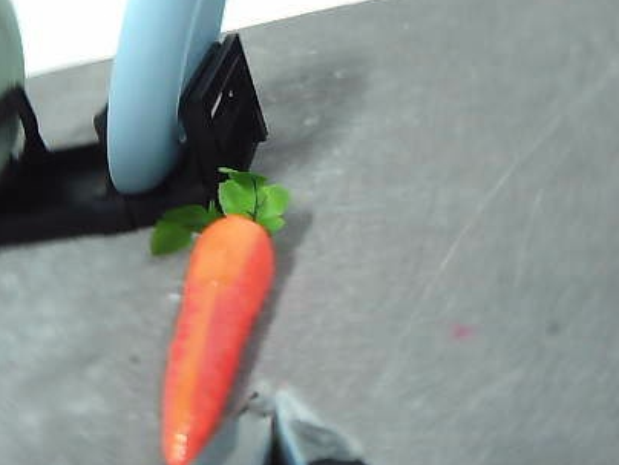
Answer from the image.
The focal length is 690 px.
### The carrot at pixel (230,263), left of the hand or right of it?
I'd say left.

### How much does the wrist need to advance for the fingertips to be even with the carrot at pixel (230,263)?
About 19.8 centimeters.

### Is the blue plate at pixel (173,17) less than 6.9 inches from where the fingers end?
No

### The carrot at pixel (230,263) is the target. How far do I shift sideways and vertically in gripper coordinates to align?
Go 2.1 centimeters left and 4.4 centimeters down.

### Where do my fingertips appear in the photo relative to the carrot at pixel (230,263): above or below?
In the photo, the fingertips are below the carrot at pixel (230,263).

